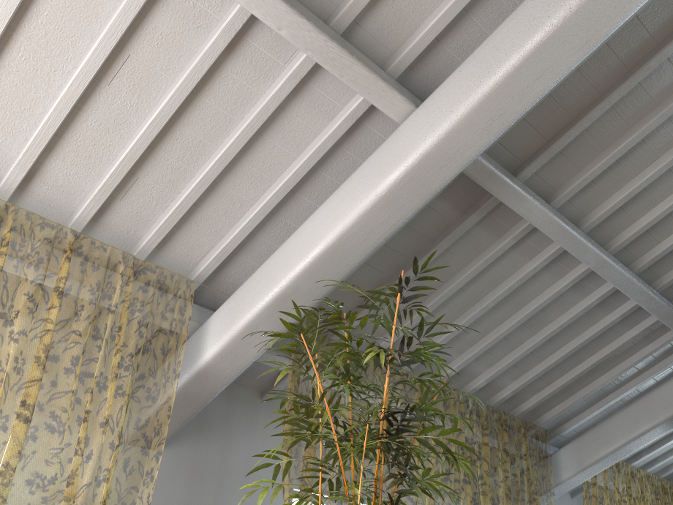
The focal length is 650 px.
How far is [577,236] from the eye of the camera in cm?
452

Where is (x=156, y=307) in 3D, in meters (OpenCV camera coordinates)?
(-2.70, 0.82, 9.70)

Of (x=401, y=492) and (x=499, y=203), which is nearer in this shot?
(x=401, y=492)

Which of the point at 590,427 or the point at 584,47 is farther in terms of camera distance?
the point at 590,427

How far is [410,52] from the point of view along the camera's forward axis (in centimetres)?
347

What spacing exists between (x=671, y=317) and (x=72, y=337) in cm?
809

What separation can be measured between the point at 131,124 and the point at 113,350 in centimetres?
709

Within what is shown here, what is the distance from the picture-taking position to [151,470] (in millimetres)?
8305

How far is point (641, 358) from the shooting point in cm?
629

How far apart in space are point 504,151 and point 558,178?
0.53 m

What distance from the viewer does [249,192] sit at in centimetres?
394

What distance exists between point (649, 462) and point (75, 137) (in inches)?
313

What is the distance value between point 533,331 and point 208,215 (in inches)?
124

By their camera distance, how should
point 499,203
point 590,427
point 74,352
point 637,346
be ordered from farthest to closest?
point 74,352, point 590,427, point 637,346, point 499,203

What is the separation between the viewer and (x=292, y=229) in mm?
4226

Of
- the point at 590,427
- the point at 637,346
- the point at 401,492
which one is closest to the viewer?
the point at 401,492

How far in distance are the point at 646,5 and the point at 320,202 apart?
7.15ft

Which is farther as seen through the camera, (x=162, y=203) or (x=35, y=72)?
(x=162, y=203)

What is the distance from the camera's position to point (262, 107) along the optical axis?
3.49m

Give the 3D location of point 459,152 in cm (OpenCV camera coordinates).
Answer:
(63, -51, 335)

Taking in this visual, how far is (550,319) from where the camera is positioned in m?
5.61

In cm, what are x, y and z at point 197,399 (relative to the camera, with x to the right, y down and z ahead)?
(-92, 97, 428)

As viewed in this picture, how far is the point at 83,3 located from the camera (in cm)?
298
